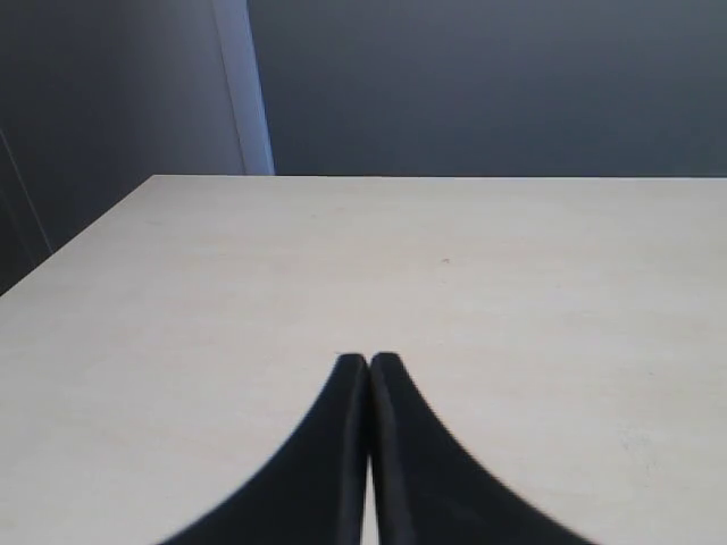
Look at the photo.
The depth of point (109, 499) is 12.8 in.
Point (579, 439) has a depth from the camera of 13.6 in.
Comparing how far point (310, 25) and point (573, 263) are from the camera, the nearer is point (573, 263).
